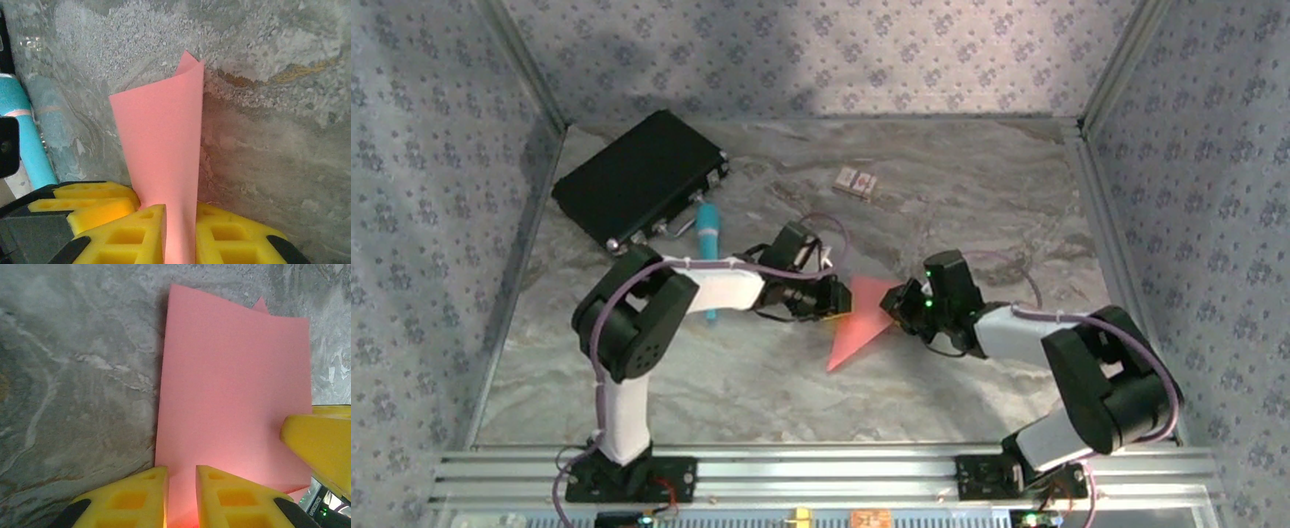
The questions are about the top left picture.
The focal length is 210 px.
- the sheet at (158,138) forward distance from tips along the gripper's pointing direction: 1.5 in
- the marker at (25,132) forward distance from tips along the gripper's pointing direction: 8.9 in
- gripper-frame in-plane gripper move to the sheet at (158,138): left 0.4 in / up 0.7 in
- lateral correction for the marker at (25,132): left
